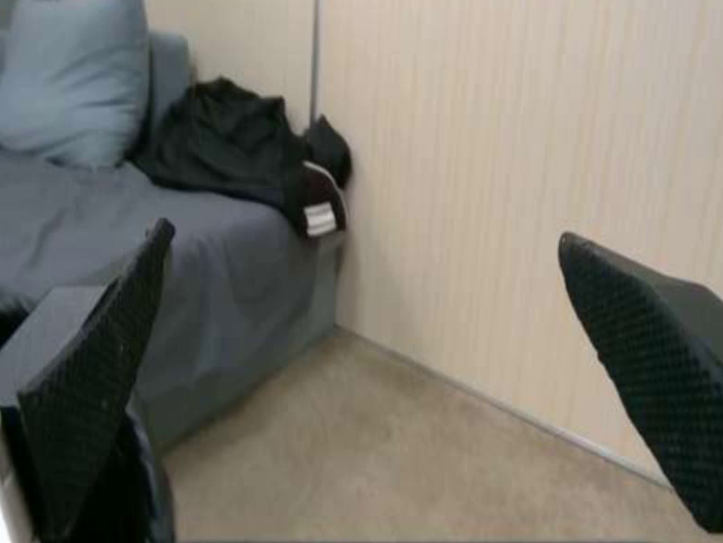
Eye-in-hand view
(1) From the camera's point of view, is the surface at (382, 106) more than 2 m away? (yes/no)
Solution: No.
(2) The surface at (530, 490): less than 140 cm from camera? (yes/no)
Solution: Yes.
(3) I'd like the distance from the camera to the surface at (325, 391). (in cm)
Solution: Estimated at 95.0 cm.
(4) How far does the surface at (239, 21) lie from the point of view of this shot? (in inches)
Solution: Maybe 47.0 in.
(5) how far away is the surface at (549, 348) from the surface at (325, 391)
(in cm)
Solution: I get 44.4 cm.
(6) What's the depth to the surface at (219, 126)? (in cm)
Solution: It's about 105.2 cm away.
